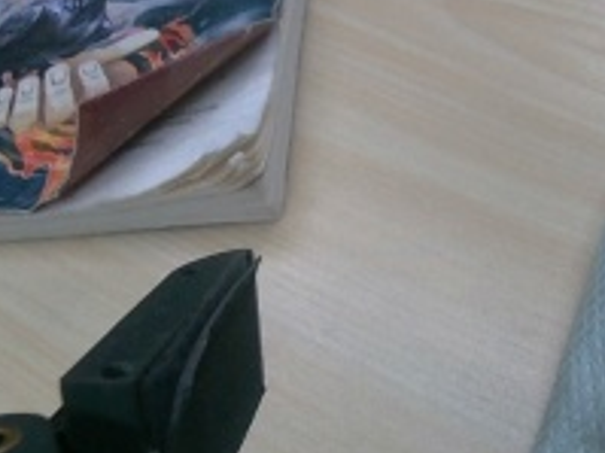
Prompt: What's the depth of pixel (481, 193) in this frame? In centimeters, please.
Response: approx. 16.7 centimeters

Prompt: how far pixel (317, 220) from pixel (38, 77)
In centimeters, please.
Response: approx. 10.3 centimeters

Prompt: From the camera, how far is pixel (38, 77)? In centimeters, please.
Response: approx. 21.9 centimeters

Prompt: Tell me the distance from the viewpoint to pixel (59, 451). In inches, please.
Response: approx. 2.6 inches

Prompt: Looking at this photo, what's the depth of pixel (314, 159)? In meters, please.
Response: approx. 0.187 meters

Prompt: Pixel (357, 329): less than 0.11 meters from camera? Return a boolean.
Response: false

